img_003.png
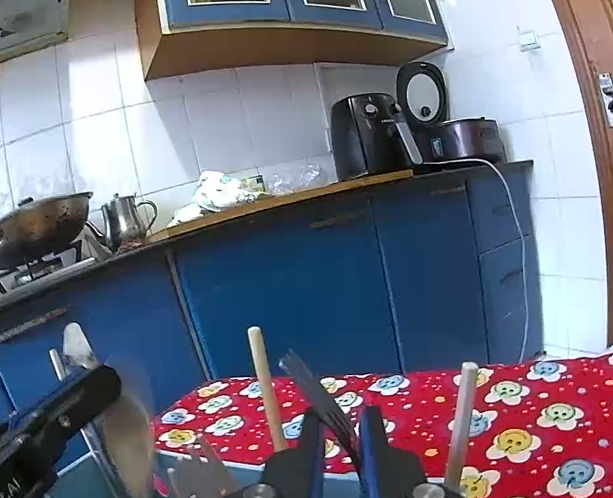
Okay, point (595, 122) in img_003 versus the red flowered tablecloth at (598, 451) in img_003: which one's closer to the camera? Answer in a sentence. For point (595, 122) in img_003 versus the red flowered tablecloth at (598, 451) in img_003, closer to the camera is the red flowered tablecloth at (598, 451) in img_003.
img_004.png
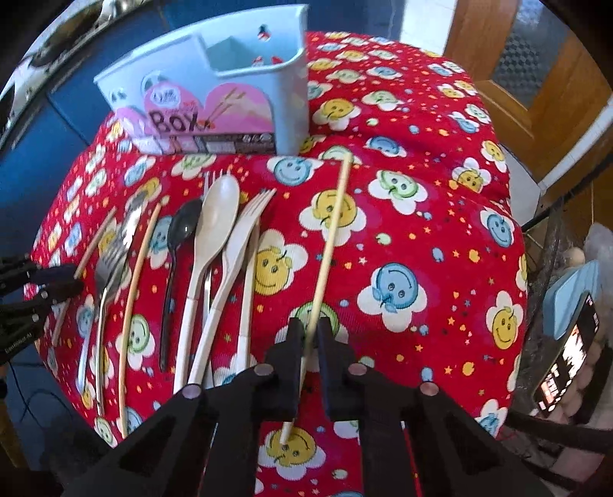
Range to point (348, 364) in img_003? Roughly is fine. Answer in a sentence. Point (348, 364) in img_003 appears at a camera distance of 35 inches.
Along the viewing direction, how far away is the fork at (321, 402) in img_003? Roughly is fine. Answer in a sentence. In camera coordinates, the fork at (321, 402) in img_003 has a depth of 4 inches.
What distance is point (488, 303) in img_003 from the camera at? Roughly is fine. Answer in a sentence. Point (488, 303) in img_003 appears at a camera distance of 46 inches.
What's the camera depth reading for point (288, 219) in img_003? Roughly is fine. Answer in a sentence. The z-distance from the camera to point (288, 219) in img_003 is 32 inches.
